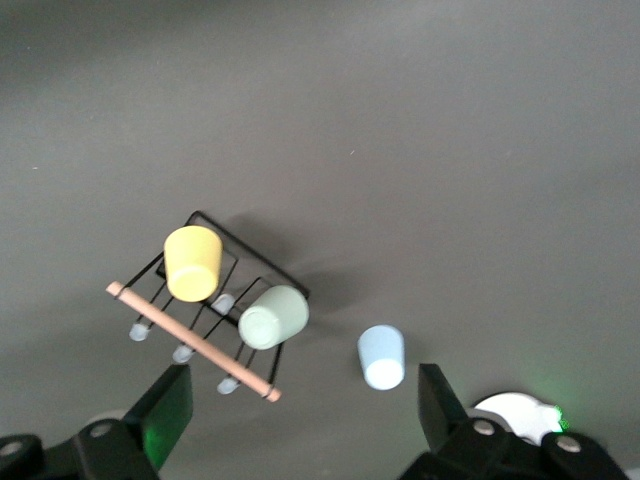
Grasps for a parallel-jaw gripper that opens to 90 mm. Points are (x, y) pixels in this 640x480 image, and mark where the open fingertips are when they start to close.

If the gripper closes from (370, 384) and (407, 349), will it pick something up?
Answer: Yes

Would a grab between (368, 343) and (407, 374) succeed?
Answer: Yes

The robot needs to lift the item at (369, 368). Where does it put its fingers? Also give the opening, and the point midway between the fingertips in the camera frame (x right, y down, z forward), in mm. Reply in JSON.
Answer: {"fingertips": [[357, 365], [407, 358]], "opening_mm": 81, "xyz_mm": [95, 192, 616]}

